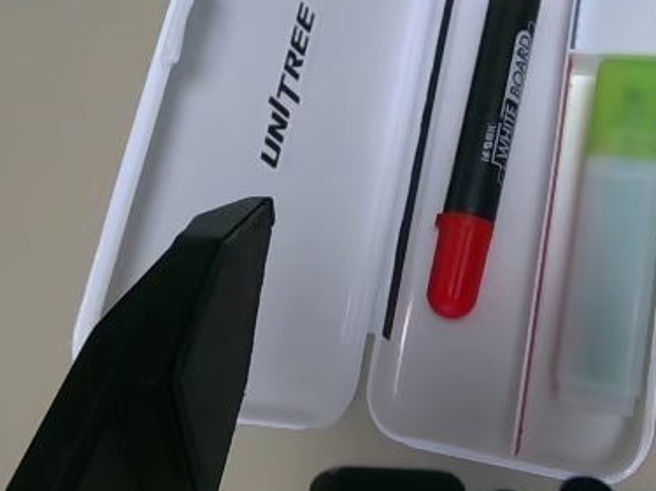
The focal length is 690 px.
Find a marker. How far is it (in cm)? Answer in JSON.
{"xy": [483, 165], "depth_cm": 23.0}
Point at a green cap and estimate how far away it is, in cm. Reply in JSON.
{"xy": [635, 107], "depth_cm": 22.6}
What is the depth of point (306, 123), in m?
0.22
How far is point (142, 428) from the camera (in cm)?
7.7
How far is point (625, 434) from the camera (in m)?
0.20
